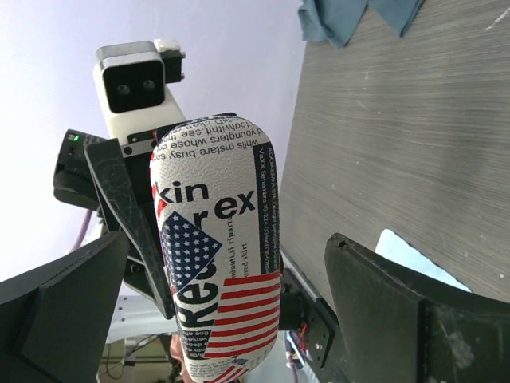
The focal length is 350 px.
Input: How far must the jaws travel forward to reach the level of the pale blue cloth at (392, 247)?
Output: 0.12 meters.
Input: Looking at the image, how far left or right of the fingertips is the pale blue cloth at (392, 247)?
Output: Right 0.19 meters.
